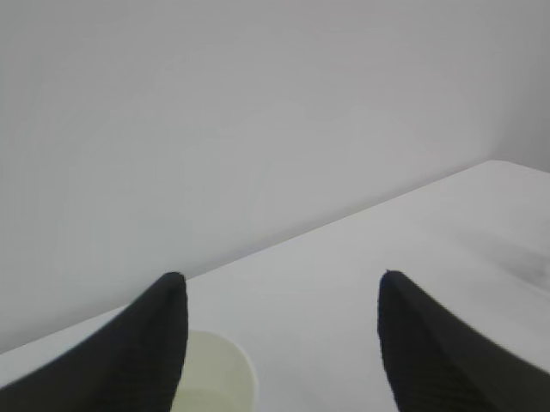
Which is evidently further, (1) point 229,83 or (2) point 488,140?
(2) point 488,140

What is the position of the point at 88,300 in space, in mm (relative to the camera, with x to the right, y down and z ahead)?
(-197, 111, 443)

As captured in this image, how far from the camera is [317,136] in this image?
21.13 inches

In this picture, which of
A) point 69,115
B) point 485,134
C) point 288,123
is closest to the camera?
point 69,115

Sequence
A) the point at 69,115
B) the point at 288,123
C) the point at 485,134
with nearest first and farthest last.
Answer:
the point at 69,115 → the point at 288,123 → the point at 485,134

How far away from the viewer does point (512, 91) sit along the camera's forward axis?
0.74 metres

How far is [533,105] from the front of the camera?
2.633 feet

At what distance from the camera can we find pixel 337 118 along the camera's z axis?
0.54 meters

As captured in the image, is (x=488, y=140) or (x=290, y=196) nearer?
(x=290, y=196)

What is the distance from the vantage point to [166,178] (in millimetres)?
439

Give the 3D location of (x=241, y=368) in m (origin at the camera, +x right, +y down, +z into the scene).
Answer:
(-0.022, 0.108, 0.261)

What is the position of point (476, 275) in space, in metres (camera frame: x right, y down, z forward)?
(0.214, 0.087, 0.458)

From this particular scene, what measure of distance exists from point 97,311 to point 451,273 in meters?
0.38

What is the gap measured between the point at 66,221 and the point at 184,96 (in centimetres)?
16.1

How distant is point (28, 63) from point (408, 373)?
1.184 feet

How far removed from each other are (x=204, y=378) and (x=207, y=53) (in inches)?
11.32

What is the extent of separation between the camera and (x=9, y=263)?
38.3cm

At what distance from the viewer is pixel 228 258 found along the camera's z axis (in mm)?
524

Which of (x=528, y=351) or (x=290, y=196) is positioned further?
(x=290, y=196)

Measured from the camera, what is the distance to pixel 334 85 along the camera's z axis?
0.52m

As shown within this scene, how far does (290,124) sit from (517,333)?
1.028ft

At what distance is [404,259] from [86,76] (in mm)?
373

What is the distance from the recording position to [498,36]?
66.0 centimetres
